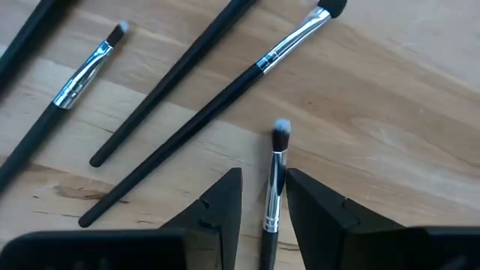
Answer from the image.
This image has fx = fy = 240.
The distance from the gripper fingertips to the small brush seen at (274, 176) is what? In cm, please. Leave out the unit.

0.3

